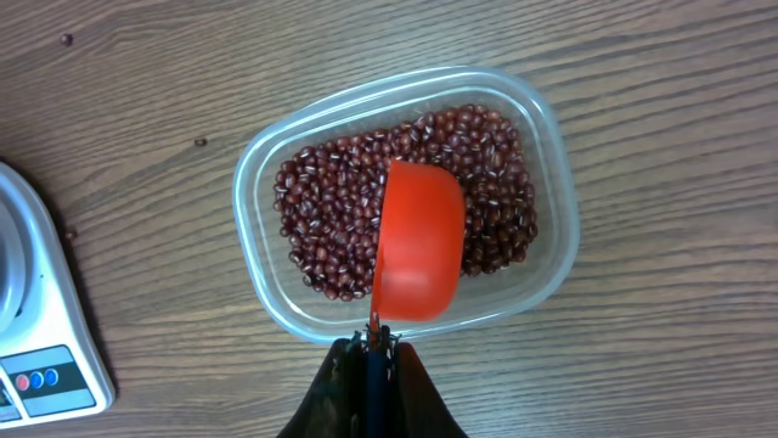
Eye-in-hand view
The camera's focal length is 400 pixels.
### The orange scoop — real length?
~5.6cm

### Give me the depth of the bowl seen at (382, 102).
~18.5cm

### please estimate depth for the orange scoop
~13.4cm

